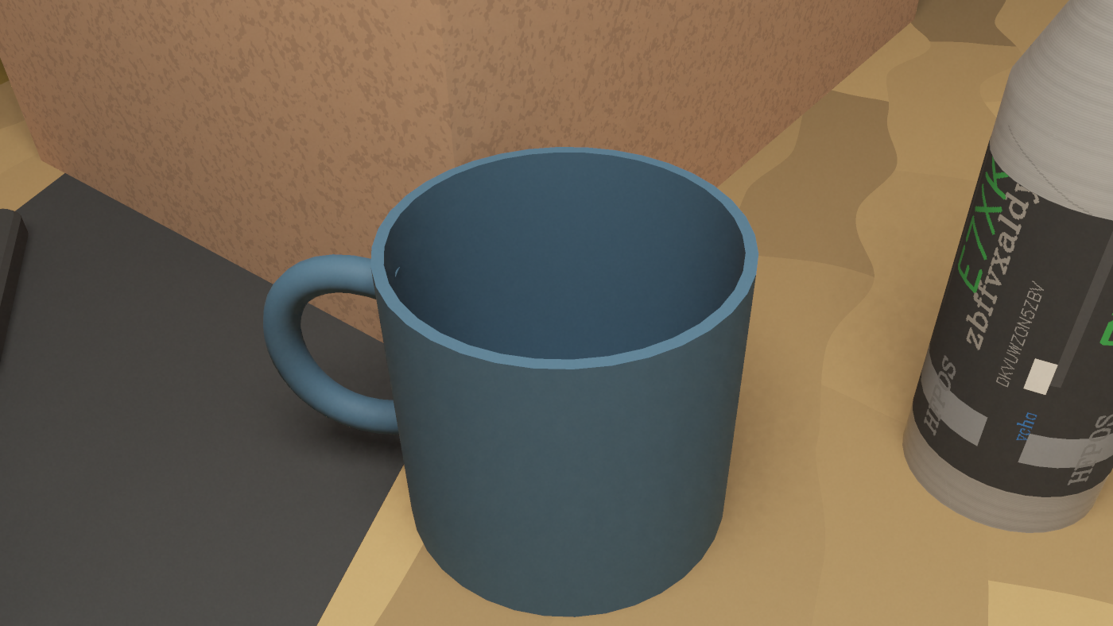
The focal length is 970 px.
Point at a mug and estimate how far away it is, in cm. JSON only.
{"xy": [549, 437], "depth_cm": 20.8}
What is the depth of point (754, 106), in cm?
41.1
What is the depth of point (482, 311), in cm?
28.8
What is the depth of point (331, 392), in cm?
27.2
